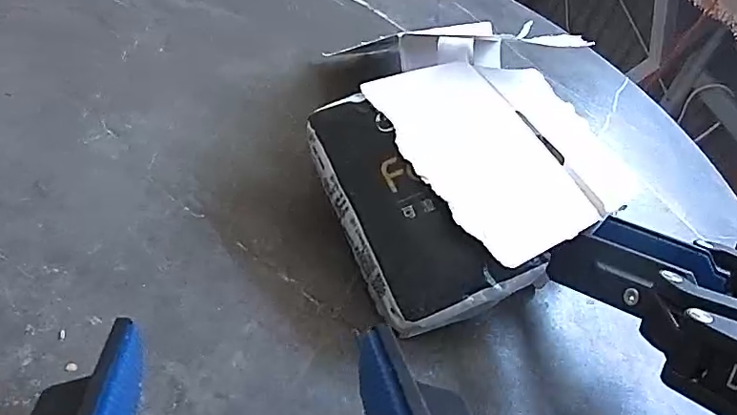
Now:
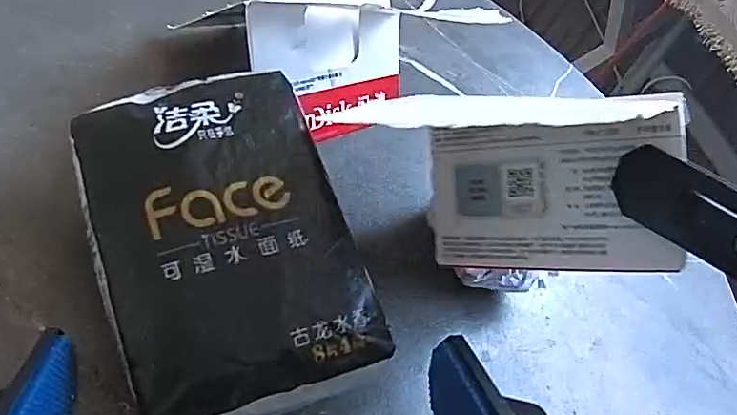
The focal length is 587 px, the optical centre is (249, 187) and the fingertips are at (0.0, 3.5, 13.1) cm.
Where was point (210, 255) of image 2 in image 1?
[431, 199]
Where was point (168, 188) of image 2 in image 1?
[394, 158]
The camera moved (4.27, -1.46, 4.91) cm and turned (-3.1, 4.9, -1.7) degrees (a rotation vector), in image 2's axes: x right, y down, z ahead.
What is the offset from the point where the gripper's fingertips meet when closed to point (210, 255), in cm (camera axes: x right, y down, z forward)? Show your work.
In image 1: (431, 199)
Lens distortion: small
Without the rotation = (431, 199) rotated by (3.1, -4.9, 1.7) degrees = (377, 172)
Shift in x = 377 − 210 = 167 px
Pixels from centre = 377 − 249 = 128 px
Depth = (focal length × move right − pixels from centre × move ahead) ÷ shift = (587 × 4.27 − 128 × 4.91) ÷ 167 = (2506.49 − 628.48) ÷ 167 = 1878.01 ÷ 167 = 11.2 cm
Right of the camera = (x − centre x) × depth ÷ focal length = (210 − 249) × 11.2 ÷ 587 = -0.7 cm
Down from the camera = (y − centre y) × depth ÷ focal length = (255 − 187) × 11.2 ÷ 587 = 1.3 cm
Offset = (right, down, depth) − fingertips = (-0.7, 1.3, 11.2) − (0.0, 3.5, 13.1) = (-0.7, -2.2, -1.9) cm
Would closing now pinch that exact spot? no
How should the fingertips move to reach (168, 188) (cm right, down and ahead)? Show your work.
In image 1: (394, 158)
Lens distortion: small
Without the rotation = (394, 158) rotated by (3.1, -4.9, 1.7) degrees = (343, 130)
Shift in x = 343 − 168 = 175 px
Pixels from centre = 343 − 249 = 94 px
Depth = (focal length × move right − pixels from centre × move ahead) ÷ shift = (587 × 4.27 − 94 × 4.91) ÷ 175 = (2506.49 − 461.54) ÷ 175 = 2044.95 ÷ 175 = 11.7 cm
Right of the camera = (x − centre x) × depth ÷ focal length = (168 − 249) × 11.7 ÷ 587 = -1.6 cm
Down from the camera = (y − centre y) × depth ÷ focal length = (188 − 187) × 11.7 ÷ 587 = 0.0 cm
Offset = (right, down, depth) − fingertips = (-1.6, 0.0, 11.7) − (0.0, 3.5, 13.1) = (-1.6, -3.5, -1.4) cm
Would closing now pinch that exact spot? no
